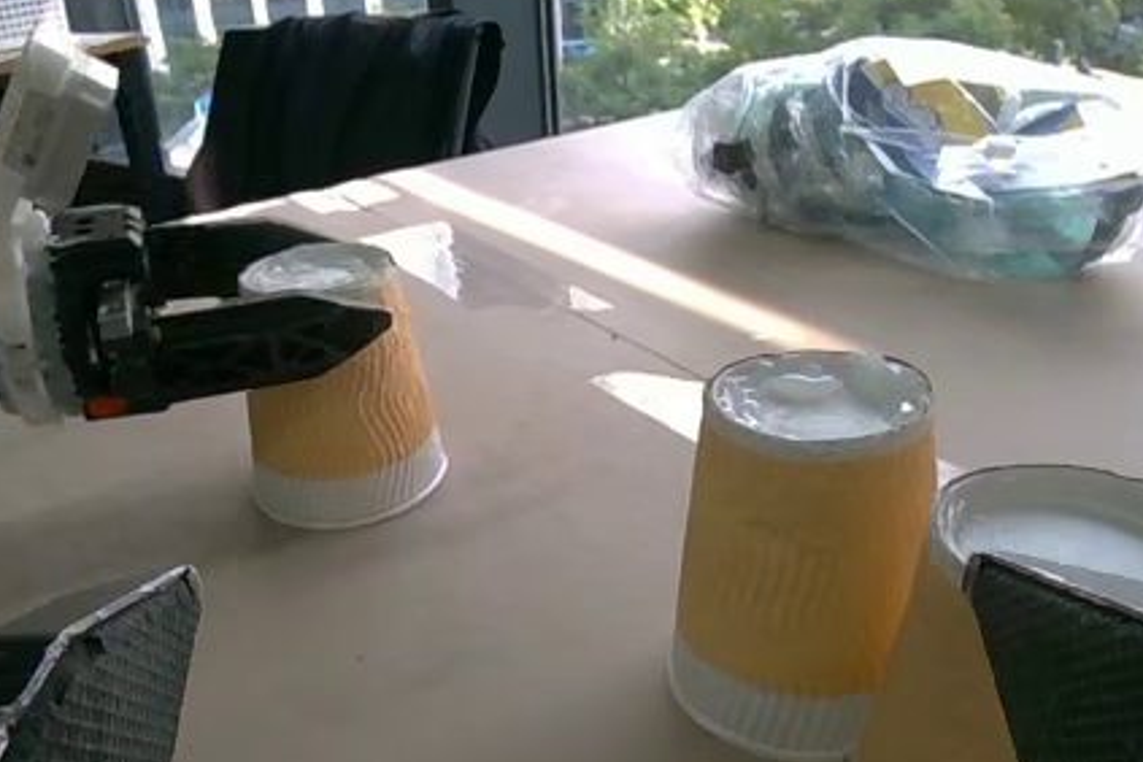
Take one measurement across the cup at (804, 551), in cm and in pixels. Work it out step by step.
True span ≈ 10.2 cm
Endpoints: (778, 757), (831, 352)
Apparent span = sqrt((831 - 778)^2 + (757 - 352)^2) = 408 px
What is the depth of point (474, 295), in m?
0.574
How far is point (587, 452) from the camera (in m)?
0.413
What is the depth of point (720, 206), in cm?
66.4
